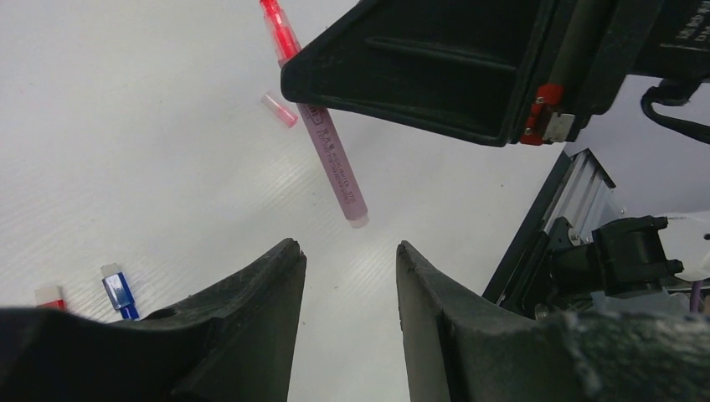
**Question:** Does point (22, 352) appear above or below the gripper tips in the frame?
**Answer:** below

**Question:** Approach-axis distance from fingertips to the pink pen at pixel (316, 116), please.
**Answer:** 3.7 cm

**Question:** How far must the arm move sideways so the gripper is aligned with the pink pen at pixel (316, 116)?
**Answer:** 1.3 cm to the left

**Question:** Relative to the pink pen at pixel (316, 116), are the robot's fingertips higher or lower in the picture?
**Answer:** lower

